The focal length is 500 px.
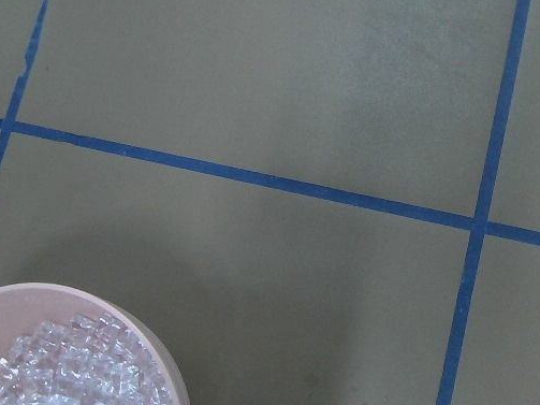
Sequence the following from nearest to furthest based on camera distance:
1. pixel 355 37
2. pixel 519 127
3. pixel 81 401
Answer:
pixel 81 401, pixel 519 127, pixel 355 37

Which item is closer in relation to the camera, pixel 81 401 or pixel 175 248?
pixel 81 401

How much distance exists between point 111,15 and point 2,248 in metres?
0.224

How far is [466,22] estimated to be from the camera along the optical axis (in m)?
0.401

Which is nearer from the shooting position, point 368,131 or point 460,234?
point 460,234

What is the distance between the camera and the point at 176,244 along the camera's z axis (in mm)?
404

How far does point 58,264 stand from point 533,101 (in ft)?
1.322

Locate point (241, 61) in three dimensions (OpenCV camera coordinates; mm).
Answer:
(-24, -119, 423)

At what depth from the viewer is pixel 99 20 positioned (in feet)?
1.475

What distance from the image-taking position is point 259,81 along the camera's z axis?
0.418m

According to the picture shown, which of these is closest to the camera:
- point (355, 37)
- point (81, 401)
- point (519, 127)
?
point (81, 401)

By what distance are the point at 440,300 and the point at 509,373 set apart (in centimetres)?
6.9

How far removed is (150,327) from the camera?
395mm

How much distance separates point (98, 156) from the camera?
1.402 ft

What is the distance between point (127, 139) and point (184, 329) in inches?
6.56

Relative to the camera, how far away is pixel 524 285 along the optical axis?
360 millimetres

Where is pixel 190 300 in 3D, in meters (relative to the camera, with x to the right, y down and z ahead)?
(-0.063, 0.078, 0.394)

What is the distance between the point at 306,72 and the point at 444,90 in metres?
0.112

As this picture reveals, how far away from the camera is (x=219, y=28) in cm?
43.2

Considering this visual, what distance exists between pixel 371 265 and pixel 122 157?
0.739 ft

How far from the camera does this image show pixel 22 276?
0.419 metres

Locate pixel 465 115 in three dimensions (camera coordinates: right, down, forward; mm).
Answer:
(153, -68, 388)
